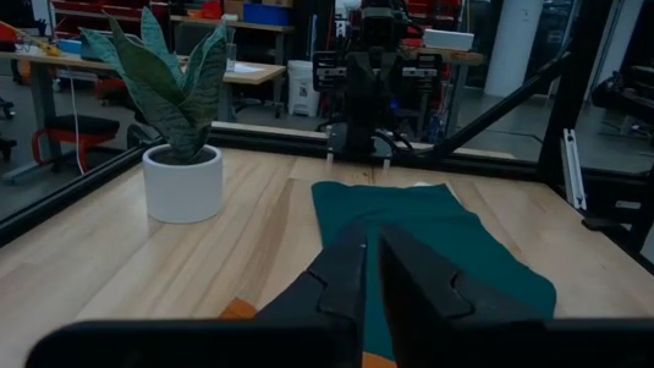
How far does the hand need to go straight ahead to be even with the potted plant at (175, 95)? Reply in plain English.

Looking down the gripper's axis, the fingertips are behind the potted plant at (175, 95) by 333 millimetres.

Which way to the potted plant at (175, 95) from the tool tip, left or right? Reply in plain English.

For alignment with the potted plant at (175, 95), the direction of travel is left.

